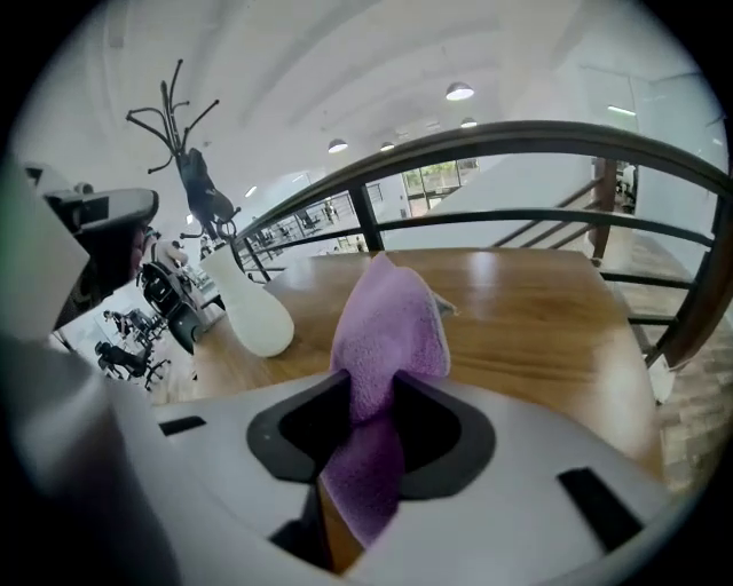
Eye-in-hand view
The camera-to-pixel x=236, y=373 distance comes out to 27.6cm.
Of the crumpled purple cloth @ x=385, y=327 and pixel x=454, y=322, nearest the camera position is the crumpled purple cloth @ x=385, y=327.
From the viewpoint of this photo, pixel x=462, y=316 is 24.1cm away.
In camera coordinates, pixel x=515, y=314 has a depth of 20.5cm.
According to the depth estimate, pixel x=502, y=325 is 20.1cm from the camera.
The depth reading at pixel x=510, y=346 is 17.4cm.
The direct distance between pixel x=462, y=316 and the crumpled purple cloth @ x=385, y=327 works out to 18.6cm.
